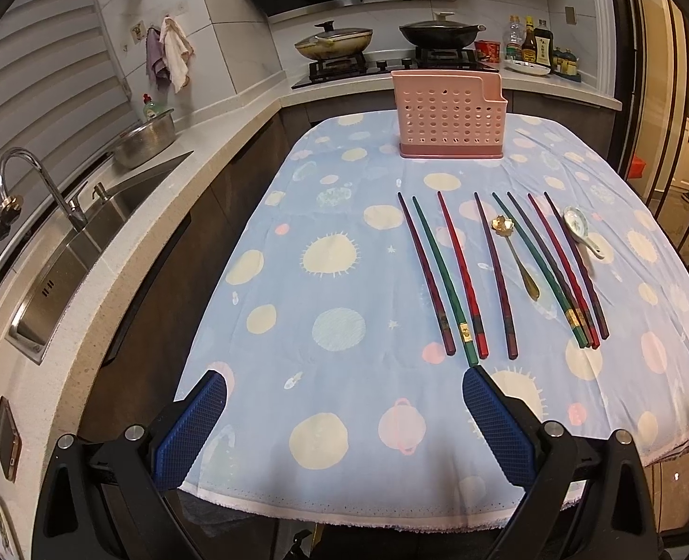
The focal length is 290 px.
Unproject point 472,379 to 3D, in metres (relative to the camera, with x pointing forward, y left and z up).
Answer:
(0.101, -0.050, -0.039)

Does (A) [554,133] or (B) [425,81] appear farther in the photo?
(A) [554,133]

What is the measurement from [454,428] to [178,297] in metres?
0.446

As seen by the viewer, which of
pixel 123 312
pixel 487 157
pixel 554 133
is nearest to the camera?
pixel 123 312

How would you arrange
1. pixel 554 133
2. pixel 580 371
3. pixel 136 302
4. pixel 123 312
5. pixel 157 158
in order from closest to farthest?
pixel 580 371
pixel 123 312
pixel 136 302
pixel 554 133
pixel 157 158

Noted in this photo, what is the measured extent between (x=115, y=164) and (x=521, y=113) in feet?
4.710

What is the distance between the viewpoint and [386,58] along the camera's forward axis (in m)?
1.100

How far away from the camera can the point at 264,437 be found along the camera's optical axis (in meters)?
0.202

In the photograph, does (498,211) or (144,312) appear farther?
(144,312)

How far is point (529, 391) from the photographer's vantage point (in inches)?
7.22

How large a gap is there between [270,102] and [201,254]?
581 mm

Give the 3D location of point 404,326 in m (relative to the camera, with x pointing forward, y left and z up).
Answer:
(0.249, -0.052, -0.041)

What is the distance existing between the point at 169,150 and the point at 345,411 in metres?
0.883

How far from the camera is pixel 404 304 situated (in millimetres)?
264

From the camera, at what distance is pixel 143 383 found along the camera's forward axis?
0.328 m

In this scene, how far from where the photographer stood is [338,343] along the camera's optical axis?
250mm

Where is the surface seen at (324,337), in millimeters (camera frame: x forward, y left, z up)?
(256, 18, -51)

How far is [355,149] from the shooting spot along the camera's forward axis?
506 millimetres

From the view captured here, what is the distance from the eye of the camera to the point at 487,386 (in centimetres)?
8.9

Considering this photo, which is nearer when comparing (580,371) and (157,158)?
(580,371)

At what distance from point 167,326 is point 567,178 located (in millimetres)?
699

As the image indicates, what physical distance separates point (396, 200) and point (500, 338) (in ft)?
0.742

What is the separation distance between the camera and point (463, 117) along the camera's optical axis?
37.8cm
